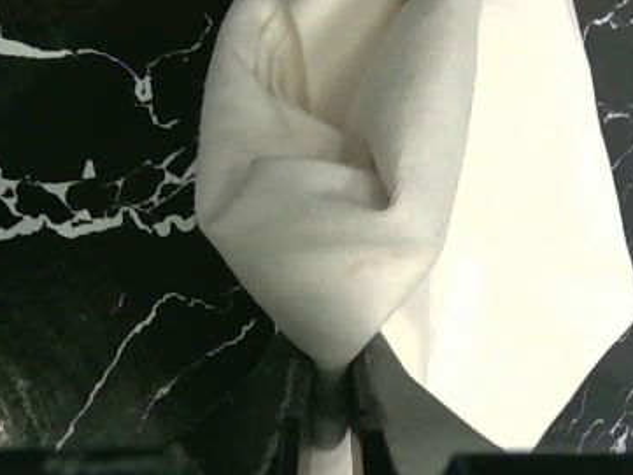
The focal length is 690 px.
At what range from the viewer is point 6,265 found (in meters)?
0.167

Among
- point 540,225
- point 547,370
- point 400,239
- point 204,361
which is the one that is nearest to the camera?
point 400,239

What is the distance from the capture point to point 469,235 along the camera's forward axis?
263 millimetres

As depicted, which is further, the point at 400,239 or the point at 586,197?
the point at 586,197

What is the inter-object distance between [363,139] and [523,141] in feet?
0.544

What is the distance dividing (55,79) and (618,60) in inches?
11.14

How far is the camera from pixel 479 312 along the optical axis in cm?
27.2

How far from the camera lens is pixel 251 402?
9.6 centimetres

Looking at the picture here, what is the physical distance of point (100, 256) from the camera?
0.596ft

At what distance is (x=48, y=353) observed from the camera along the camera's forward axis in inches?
6.97

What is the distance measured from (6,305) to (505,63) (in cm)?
19.0

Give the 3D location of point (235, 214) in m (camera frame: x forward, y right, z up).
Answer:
(0.110, -0.013, 0.004)

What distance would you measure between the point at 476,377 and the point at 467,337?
0.068ft

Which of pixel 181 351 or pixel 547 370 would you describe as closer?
pixel 181 351

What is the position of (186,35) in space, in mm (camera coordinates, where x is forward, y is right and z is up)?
(186, -35, 54)

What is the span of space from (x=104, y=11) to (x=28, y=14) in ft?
0.060

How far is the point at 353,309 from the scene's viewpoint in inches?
4.14

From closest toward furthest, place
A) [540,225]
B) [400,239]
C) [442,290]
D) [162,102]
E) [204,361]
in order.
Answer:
[400,239] → [162,102] → [204,361] → [442,290] → [540,225]

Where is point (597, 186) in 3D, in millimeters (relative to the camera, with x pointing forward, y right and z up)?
(308, 128, 23)

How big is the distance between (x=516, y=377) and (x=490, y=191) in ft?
0.287

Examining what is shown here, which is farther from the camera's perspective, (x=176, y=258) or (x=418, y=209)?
(x=176, y=258)

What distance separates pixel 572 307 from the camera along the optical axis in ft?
1.018

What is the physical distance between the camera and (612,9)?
32.9 centimetres
